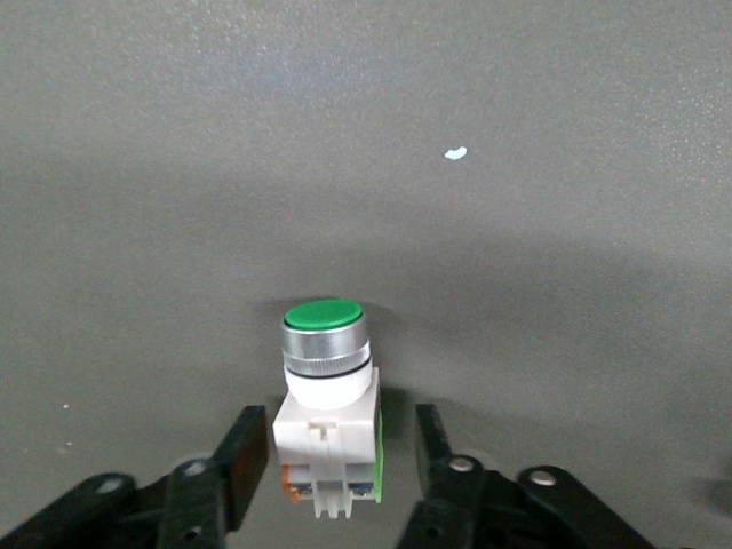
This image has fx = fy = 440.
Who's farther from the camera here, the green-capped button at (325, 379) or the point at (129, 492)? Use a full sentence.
Checking the green-capped button at (325, 379) against the point at (129, 492), the farther from the camera turns out to be the green-capped button at (325, 379).
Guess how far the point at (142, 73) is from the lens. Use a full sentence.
The distance between the camera and the point at (142, 73) comes out to 5.6 in.
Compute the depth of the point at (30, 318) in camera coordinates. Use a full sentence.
The distance between the lens and the point at (30, 318) is 6.6 in.
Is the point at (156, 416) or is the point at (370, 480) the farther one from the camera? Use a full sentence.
Comparing how far the point at (156, 416) and the point at (370, 480) are from the camera, the farther is the point at (156, 416).
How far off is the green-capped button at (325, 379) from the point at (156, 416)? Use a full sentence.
Between the point at (156, 416) and the green-capped button at (325, 379), the distance is 3.4 in.
